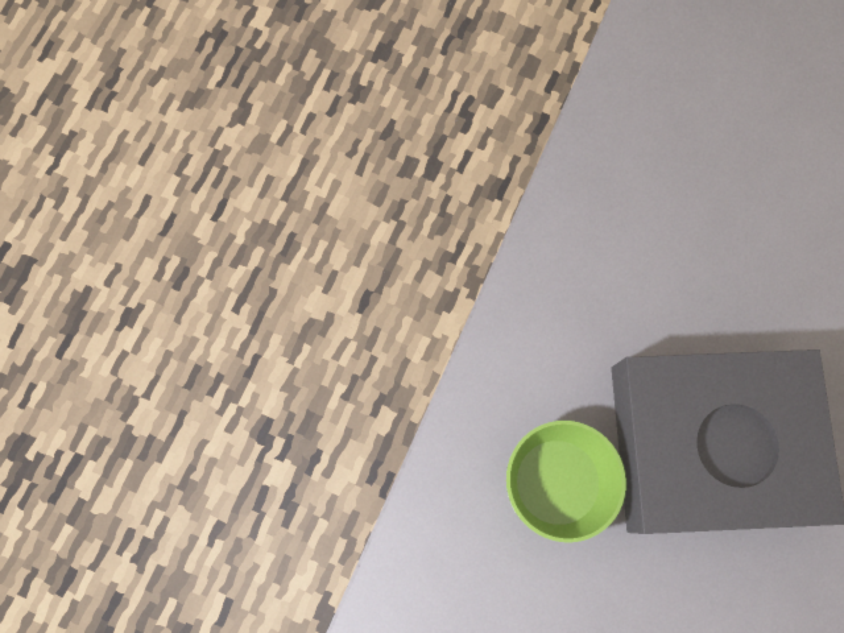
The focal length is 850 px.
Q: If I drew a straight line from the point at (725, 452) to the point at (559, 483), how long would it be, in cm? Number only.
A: 9.1
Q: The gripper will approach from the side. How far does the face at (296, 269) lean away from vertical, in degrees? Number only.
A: 90
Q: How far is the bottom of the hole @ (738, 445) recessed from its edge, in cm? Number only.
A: 0.7
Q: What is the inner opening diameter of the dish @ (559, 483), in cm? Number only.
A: 6.1
